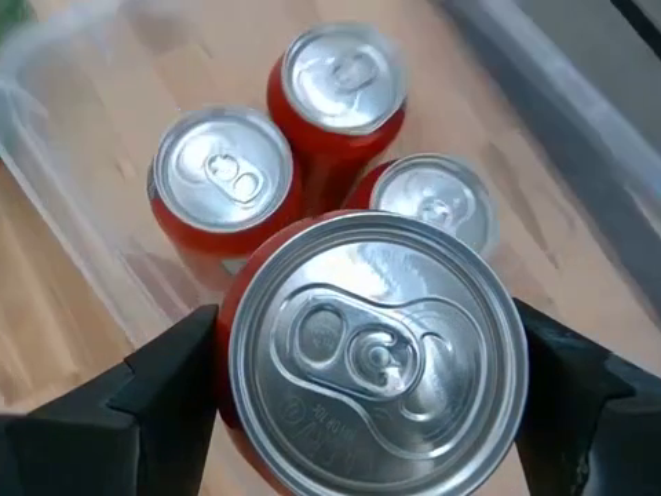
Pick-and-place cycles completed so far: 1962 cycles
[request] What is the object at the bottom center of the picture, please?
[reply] A soda can
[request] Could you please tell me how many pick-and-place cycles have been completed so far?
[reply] So far, 1962 cycles have been completed.
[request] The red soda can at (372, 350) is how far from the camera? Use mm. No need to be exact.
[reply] 81 mm
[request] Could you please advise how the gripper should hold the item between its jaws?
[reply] Gently by the sides, without denting it
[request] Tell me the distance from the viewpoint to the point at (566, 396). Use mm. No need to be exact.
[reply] 71 mm
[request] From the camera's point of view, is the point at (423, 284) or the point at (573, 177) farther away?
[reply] The point at (573, 177)
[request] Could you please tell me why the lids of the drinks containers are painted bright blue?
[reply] The lids are actually plain silver metal, not bright blue.
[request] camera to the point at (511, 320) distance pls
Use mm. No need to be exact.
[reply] 83 mm
